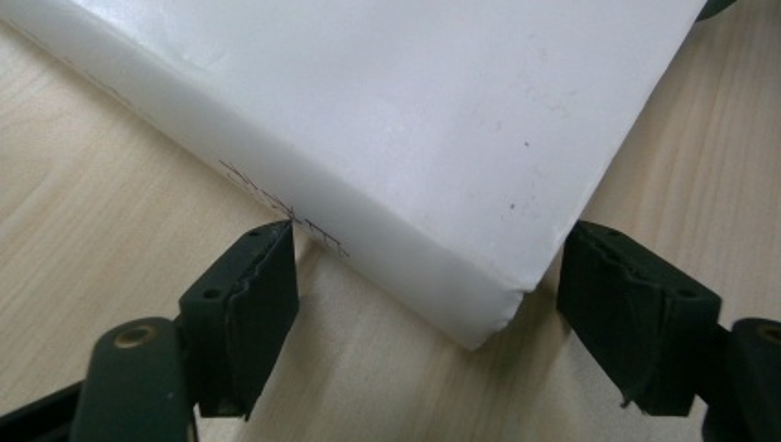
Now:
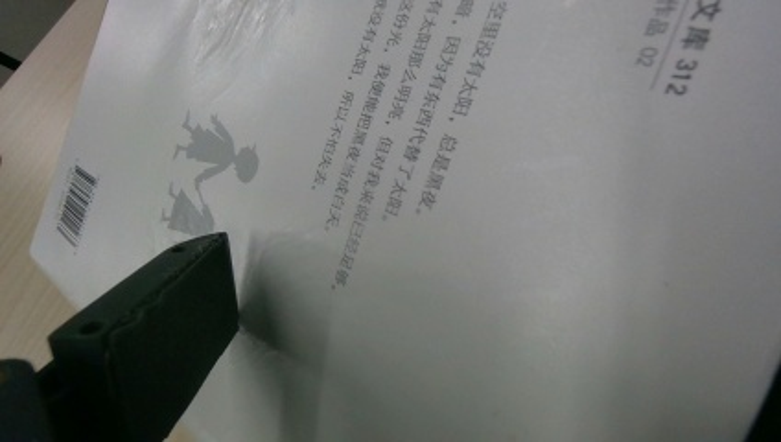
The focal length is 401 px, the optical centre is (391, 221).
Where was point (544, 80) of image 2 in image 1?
out of view
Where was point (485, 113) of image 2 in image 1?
out of view
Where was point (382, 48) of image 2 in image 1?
out of view
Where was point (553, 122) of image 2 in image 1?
out of view
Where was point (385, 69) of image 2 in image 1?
out of view
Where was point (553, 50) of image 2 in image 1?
out of view
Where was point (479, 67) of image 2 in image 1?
out of view
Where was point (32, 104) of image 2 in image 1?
out of view
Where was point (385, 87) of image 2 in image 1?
out of view
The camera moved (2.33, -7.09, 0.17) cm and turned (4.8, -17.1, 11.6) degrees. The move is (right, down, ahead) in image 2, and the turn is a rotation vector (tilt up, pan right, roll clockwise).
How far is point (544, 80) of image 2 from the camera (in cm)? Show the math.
In image 1: out of view, so can't triangulate
Depth ≈ 6.4 cm
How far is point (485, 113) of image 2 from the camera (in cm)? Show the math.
In image 1: out of view, so can't triangulate
Depth ≈ 6.8 cm
